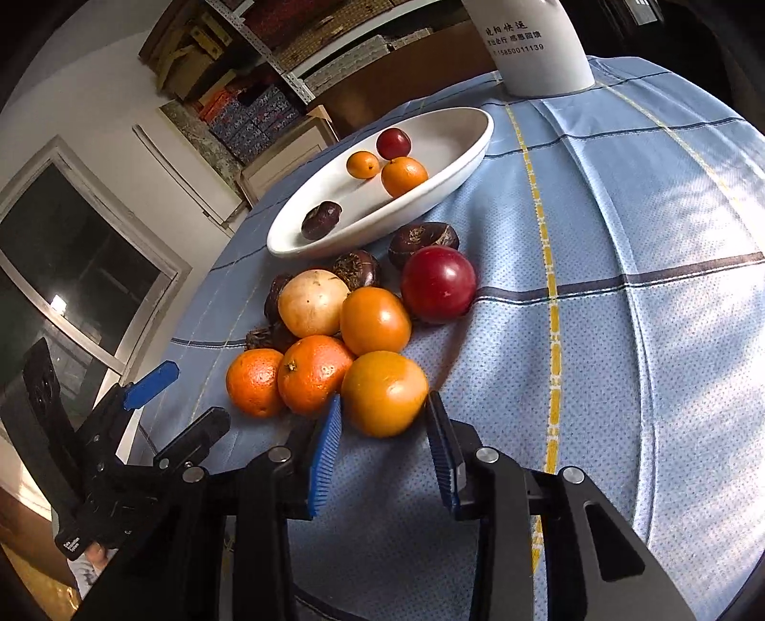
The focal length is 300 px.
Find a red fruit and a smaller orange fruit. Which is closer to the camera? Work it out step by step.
Red fruit: pixel (436, 279), depth ≈ 13.4 cm
Smaller orange fruit: pixel (402, 173), depth ≈ 19.9 cm
Depths: 13.4 < 19.9
Answer: red fruit
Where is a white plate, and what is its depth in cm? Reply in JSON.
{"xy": [450, 141], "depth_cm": 26.8}
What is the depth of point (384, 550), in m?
0.10
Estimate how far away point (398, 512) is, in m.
0.10
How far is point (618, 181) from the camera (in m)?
0.13
